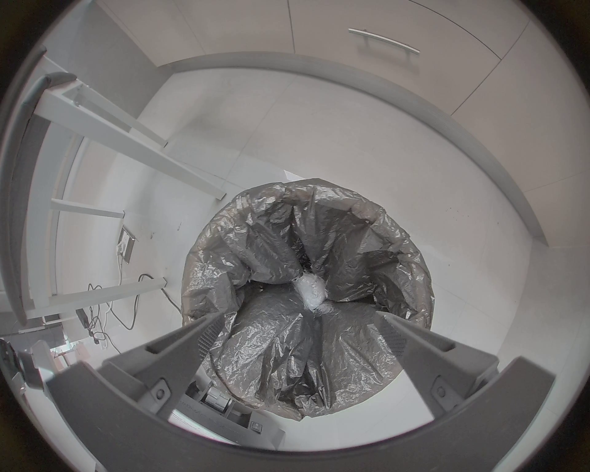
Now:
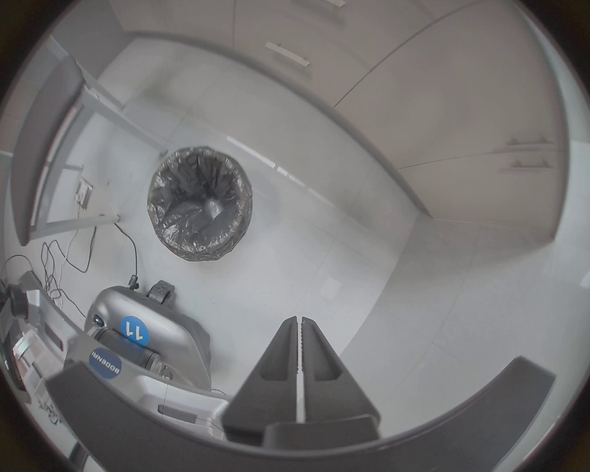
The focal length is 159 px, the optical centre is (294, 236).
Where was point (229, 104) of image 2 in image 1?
[305, 124]
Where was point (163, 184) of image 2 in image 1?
[213, 279]
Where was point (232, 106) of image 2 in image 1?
[309, 127]
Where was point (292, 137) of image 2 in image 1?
[402, 162]
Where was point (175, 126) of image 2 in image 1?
[233, 160]
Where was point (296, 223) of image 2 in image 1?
hidden
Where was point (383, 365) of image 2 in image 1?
out of view
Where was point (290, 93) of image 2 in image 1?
[380, 105]
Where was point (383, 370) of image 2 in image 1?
out of view
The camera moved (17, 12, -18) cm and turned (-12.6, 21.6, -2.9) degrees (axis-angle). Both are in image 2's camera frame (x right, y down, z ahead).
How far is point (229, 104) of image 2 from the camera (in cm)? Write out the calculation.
Same point in image 1: (305, 124)
Lens distortion: too large to triangulate
Depth ≈ 48.5 cm
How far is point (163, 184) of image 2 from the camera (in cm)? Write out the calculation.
Same point in image 1: (213, 279)
Lens distortion: too large to triangulate
Depth ≈ 27.9 cm
